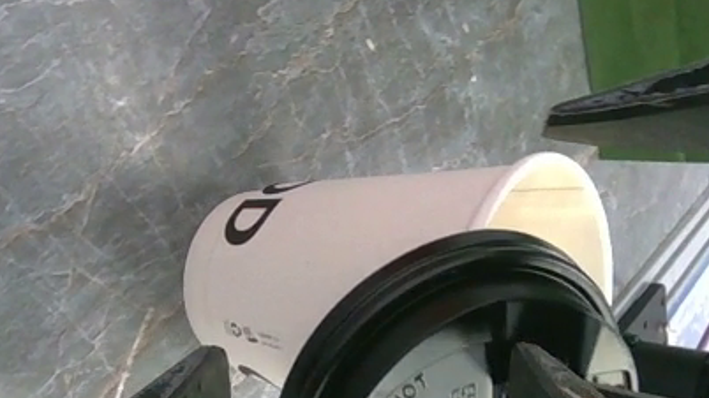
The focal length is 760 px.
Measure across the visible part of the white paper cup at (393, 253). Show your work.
Real size ≈ 12.8 cm
Edges: (185, 308), (600, 200)
Size in the image = √((600 - 185)² + (308 - 200)²) = 429 px
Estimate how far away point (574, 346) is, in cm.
17.4
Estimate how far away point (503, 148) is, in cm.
39.5
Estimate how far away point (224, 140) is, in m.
0.249
